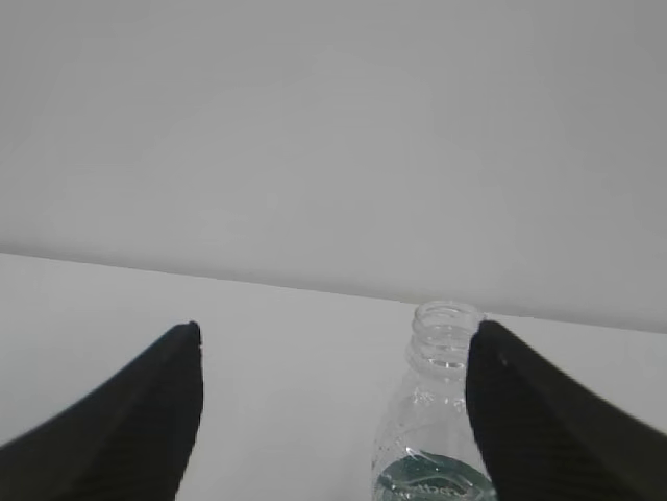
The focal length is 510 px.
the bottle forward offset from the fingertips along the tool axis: 5.1 cm
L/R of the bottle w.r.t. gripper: Right
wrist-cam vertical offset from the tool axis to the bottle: 9.6 cm down
